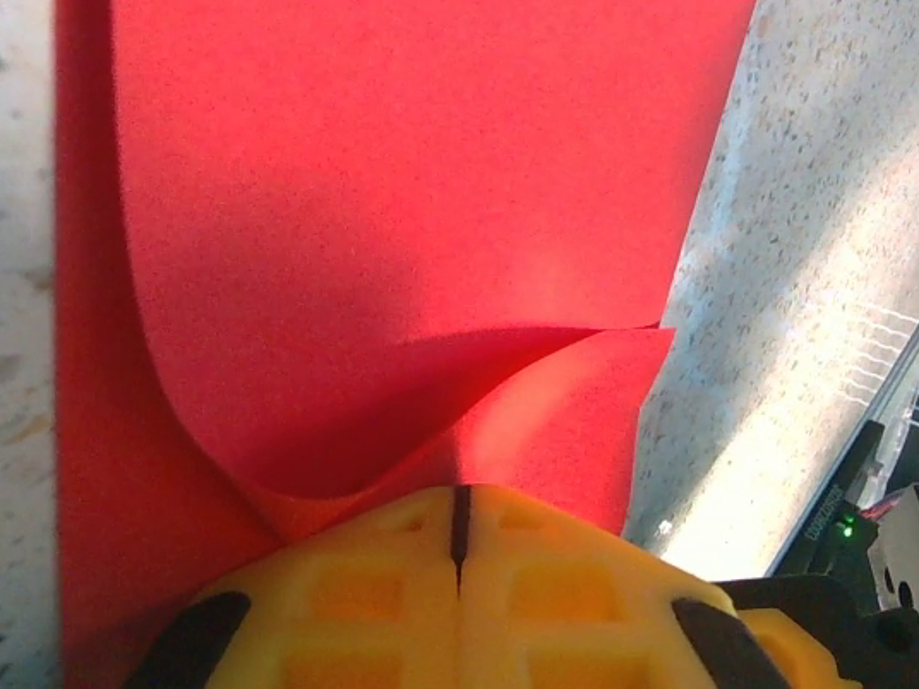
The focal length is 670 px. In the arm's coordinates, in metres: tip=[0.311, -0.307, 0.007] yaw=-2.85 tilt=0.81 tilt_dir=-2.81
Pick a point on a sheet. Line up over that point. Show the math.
Sheet: pixel (414, 124)
Where the gripper would land: (445, 514)
Offset right in the picture ≈ -0.004 m
Offset up in the picture ≈ 0.056 m
Picture right, in the arm's axes = (cos(yaw), sin(yaw)) = (cos(-2.85), sin(-2.85)) = (-0.958, -0.287)
Picture up, in the arm's axes = (-sin(yaw), cos(yaw)) = (0.287, -0.958)
Move = offset right × picture right + offset up × picture up = -0.004 × (-0.958, -0.287) + 0.056 × (0.287, -0.958) = (0.020, -0.052) m
Goal = tip + move = (0.311, -0.307) + (0.020, -0.052) = (0.331, -0.359) m
Length of the move = √(0.020² + (-0.052)²) = 0.056 m
Lined up to begin with (within 0.02 m)? 0.056 ≥ 0.02, so no
